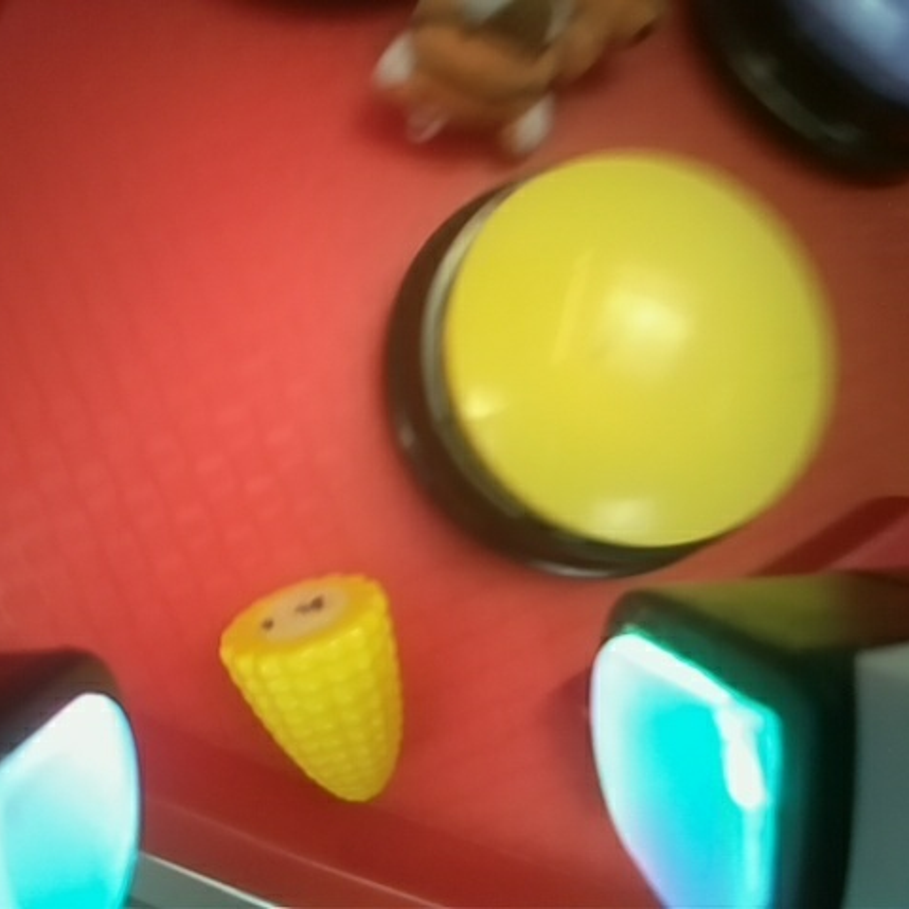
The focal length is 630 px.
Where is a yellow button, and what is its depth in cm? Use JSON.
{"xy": [631, 349], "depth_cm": 10.5}
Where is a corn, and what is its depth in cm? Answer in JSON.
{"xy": [320, 682], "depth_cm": 10.7}
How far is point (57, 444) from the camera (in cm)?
13.3
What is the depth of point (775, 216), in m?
0.146
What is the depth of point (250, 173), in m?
0.139
